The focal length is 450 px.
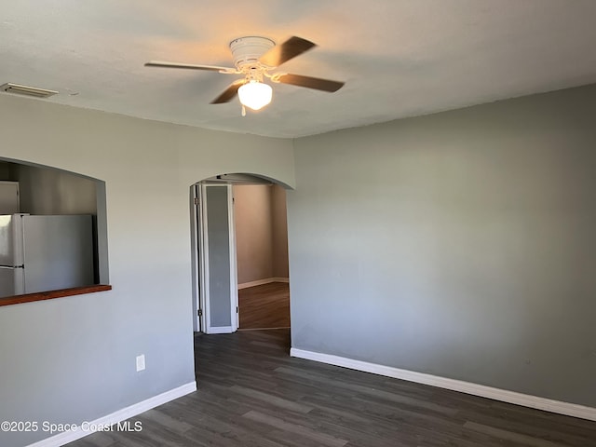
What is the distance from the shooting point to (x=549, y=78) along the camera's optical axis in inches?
115

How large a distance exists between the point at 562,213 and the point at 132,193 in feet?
10.7

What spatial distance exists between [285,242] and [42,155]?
6825 millimetres

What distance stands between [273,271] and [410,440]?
6.93m

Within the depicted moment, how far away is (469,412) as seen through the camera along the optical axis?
3365mm

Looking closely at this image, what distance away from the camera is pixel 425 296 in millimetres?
3936

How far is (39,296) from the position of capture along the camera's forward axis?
301 centimetres

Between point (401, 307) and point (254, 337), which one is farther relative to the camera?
point (254, 337)

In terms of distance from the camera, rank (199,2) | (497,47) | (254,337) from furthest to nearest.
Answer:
(254,337) > (497,47) > (199,2)

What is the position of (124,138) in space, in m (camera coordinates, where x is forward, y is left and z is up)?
(3.51, 1.36, 0.67)

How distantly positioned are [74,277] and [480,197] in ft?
11.9

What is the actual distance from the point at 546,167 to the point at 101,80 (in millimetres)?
3099

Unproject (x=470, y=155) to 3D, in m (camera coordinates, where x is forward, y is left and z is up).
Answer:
(3.65, -1.41, 0.55)

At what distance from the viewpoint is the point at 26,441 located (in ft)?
9.47

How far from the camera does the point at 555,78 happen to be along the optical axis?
2.94 m

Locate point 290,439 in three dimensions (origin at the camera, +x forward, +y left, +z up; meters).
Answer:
(3.05, 0.05, -1.47)

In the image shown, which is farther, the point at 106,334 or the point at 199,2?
the point at 106,334

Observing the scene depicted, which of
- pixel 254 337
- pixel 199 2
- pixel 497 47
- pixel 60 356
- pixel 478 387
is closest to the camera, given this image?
pixel 199 2

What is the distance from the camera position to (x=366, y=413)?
340 centimetres

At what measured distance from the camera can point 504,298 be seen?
352 cm

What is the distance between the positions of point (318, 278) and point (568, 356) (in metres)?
2.30

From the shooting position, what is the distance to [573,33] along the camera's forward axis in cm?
217
